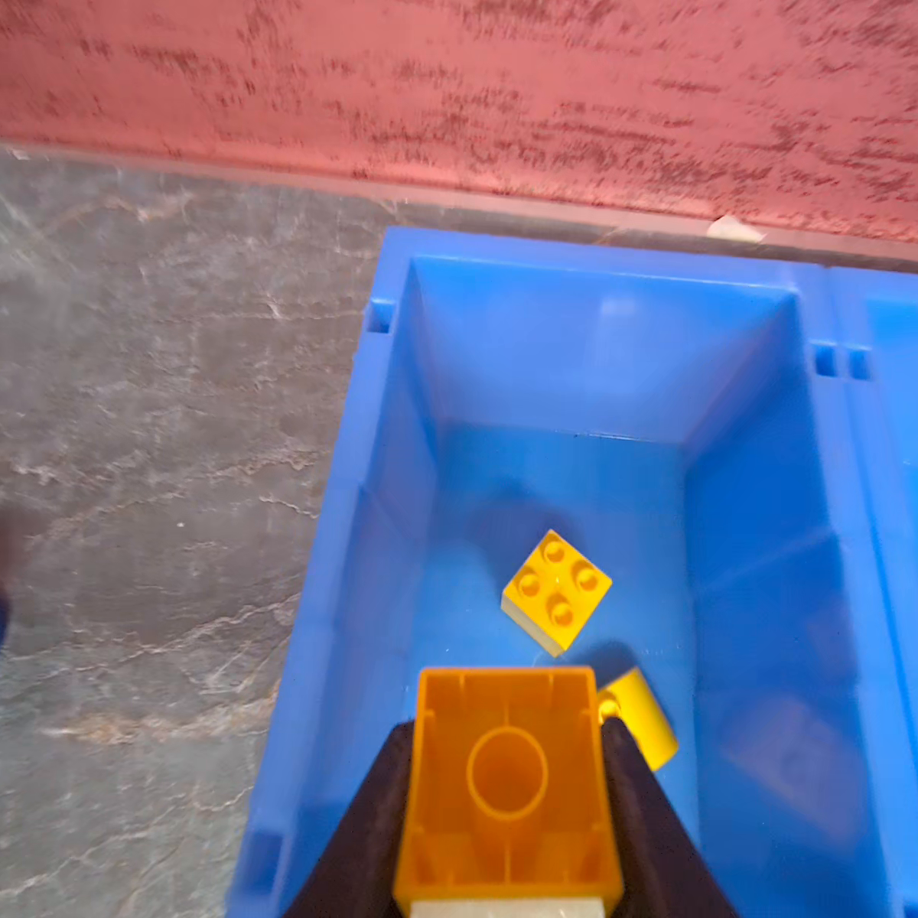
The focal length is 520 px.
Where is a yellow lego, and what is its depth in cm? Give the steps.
Pixel: (507, 826)
Opposite edges: (408, 793), (606, 788)
Size in the image = √((606 - 408)² + (793 - 788)²) = 198 px
Real size ≈ 3.1 cm
Depth = focal length · real size / size in the image = 520 · 3.1 / 198 = 8.1 cm
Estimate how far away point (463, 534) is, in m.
0.252
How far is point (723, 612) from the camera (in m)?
0.207
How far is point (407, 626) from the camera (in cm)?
22.3
